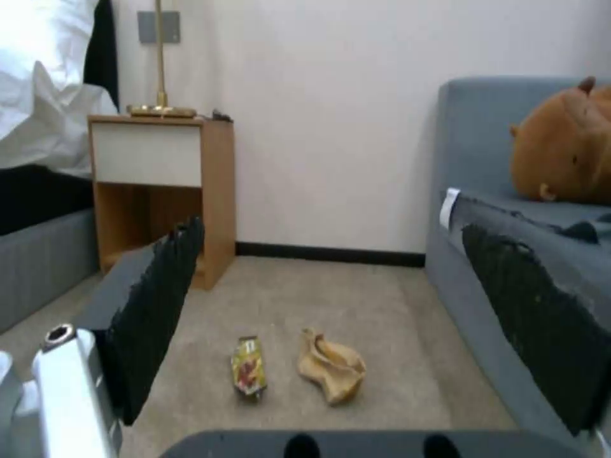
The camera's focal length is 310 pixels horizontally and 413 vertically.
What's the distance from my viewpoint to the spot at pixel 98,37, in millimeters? 1216
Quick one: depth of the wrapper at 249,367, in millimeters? 717
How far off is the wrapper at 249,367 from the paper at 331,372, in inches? 7.6
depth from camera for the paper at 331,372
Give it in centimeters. 67.4
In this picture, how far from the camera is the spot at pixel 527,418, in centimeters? 55.1
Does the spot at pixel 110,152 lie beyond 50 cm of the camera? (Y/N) Y.
